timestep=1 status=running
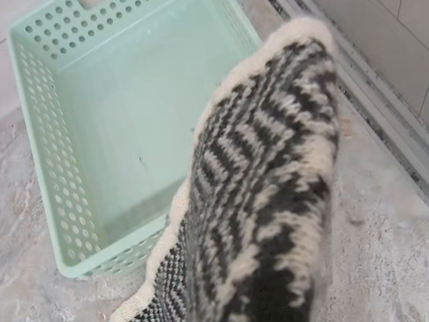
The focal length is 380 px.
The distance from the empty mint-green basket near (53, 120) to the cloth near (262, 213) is 17.2 inches.
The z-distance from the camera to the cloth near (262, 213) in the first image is 3.4 inches.
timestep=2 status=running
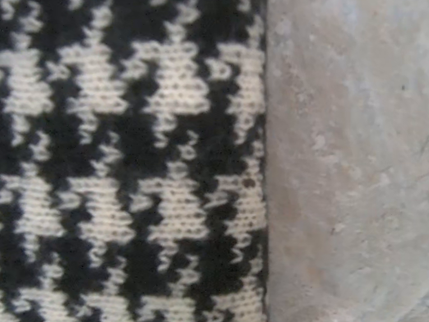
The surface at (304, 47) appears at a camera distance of 4.6 inches.
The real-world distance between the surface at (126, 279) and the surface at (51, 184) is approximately 1.2 inches.
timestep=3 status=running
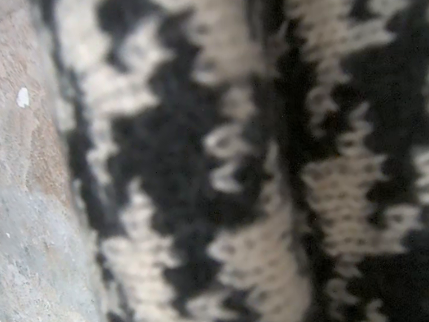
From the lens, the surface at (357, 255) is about 2.9 inches away.
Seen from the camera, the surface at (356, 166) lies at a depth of 2.8 inches.
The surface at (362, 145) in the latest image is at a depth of 2.7 inches.
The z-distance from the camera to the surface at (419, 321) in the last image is 2.7 inches.
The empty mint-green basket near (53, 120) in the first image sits 18.5 inches from the camera.
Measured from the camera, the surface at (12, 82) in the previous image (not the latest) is 4.1 inches away.
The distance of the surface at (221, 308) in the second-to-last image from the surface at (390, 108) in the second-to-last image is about 3.1 inches.
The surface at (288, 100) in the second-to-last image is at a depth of 4.7 inches.
